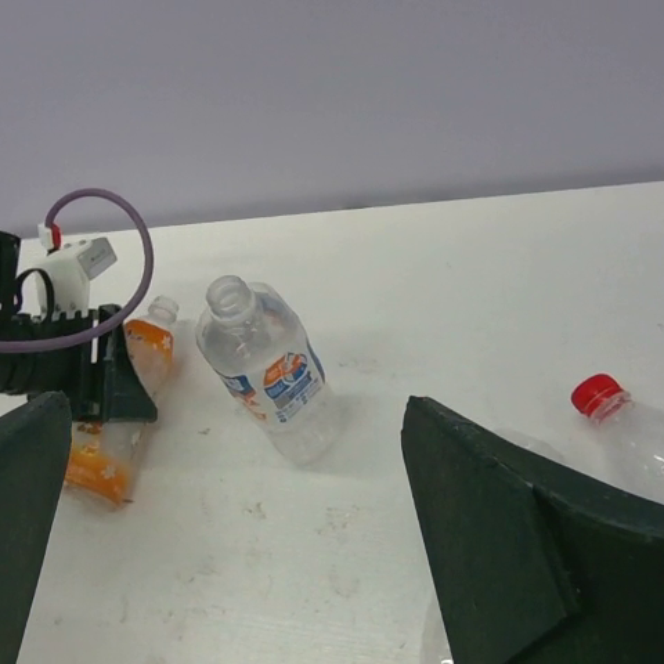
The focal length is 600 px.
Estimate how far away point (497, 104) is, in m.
0.537
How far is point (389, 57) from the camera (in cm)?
52.2
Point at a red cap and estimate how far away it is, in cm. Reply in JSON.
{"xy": [598, 394], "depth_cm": 41.7}
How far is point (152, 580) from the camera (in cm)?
48.8
